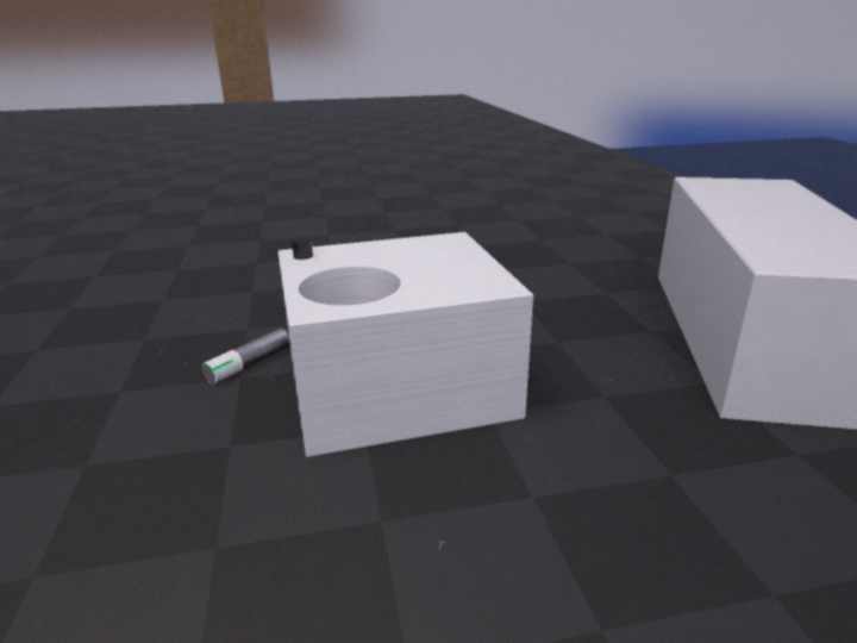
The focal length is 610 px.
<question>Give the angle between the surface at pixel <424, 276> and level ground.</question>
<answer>0 degrees</answer>
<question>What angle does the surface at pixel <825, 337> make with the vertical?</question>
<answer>0 degrees</answer>
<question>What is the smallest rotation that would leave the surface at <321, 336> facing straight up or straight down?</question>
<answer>90 degrees</answer>
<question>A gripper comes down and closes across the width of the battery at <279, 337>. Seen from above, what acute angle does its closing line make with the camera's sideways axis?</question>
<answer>38 degrees</answer>
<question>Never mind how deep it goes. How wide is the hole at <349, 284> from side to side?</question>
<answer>4 centimetres</answer>
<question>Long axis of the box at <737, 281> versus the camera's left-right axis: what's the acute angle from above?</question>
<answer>80 degrees</answer>
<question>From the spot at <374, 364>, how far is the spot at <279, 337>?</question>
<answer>10 centimetres</answer>
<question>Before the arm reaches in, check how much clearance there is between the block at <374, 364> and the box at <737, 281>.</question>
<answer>8 centimetres</answer>
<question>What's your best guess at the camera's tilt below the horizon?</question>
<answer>26 degrees</answer>
